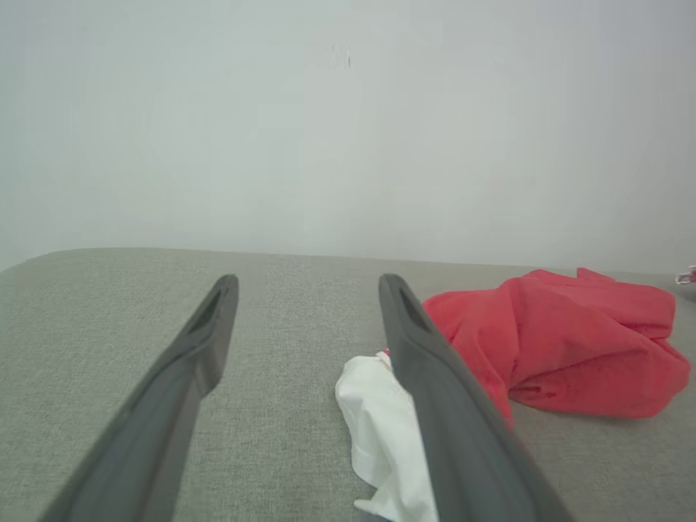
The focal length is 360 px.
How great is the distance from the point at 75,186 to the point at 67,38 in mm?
213

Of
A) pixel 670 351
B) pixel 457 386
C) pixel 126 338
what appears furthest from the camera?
pixel 670 351

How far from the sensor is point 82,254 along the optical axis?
0.40m

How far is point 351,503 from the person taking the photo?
7.26 inches

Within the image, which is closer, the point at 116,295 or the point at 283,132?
the point at 116,295

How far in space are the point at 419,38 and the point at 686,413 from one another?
0.53 meters

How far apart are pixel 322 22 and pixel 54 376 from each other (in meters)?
0.54

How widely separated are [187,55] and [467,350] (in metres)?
0.53

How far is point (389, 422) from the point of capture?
18.5cm

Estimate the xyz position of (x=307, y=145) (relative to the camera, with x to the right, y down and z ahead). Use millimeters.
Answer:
(-65, -185, 562)

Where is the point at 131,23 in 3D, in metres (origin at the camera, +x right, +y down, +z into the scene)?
(-0.299, -0.333, 0.454)

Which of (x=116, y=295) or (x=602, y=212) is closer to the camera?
(x=116, y=295)

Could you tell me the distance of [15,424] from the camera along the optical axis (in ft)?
0.60

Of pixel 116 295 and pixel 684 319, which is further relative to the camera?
pixel 684 319

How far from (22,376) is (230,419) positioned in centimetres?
15.9

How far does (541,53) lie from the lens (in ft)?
1.87

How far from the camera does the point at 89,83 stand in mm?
469

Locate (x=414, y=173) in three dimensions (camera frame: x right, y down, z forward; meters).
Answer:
(0.109, -0.147, 0.611)

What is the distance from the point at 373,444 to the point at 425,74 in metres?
0.53

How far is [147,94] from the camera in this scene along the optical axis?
1.610 feet

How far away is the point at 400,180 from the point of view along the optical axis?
0.61m

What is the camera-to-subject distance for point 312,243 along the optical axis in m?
0.63

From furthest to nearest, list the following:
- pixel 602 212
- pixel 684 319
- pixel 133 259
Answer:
pixel 602 212 → pixel 684 319 → pixel 133 259
